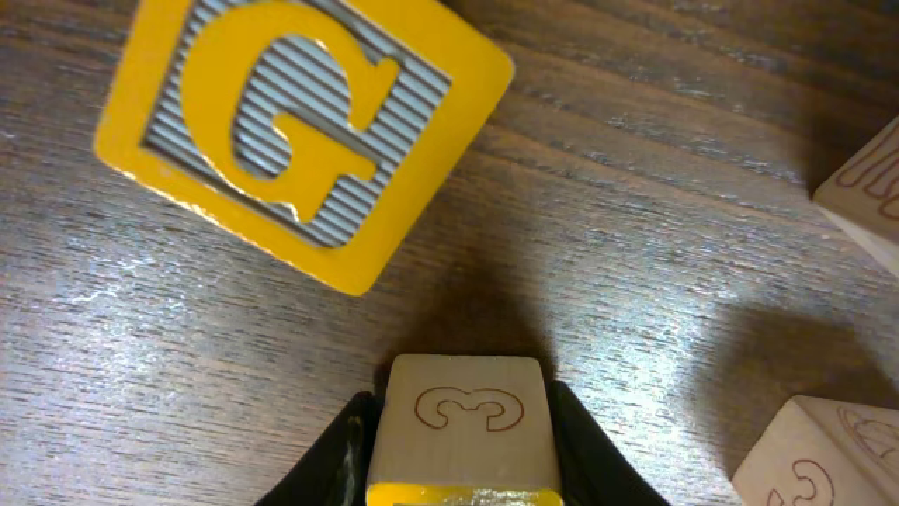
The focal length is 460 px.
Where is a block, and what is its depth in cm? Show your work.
Location: (464, 443)
Edge pixels: (378, 430), (551, 430)
Apparent span = 551 - 378 = 173 px
Actual span ~ 2.9 cm
Depth = focal length * actual span / apparent span = 460 * 2.9 / 173 = 7.7 cm
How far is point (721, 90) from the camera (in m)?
0.070
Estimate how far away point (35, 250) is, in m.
0.083
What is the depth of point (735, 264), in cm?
8.3
